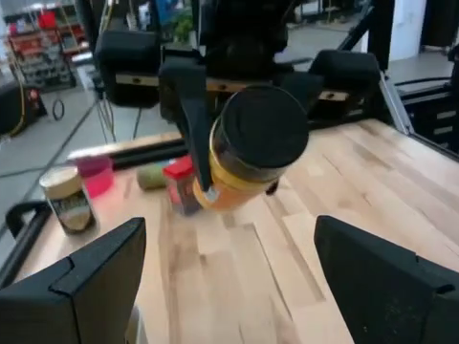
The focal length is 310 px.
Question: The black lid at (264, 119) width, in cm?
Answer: 4.1

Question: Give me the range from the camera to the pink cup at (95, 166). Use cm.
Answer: 67.8

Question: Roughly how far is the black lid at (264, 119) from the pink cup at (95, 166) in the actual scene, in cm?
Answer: 59.1

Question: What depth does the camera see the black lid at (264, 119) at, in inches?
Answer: 5.9

